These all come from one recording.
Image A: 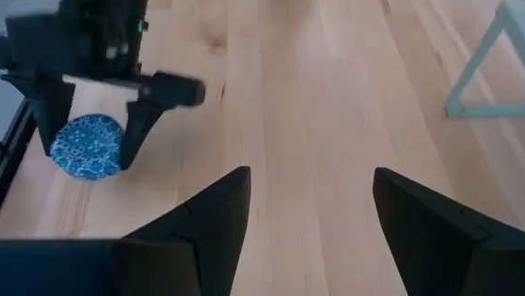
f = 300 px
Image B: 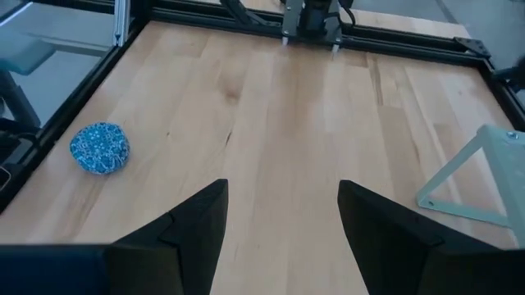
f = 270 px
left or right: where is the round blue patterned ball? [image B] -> Left
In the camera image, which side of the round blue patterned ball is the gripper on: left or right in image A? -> Right
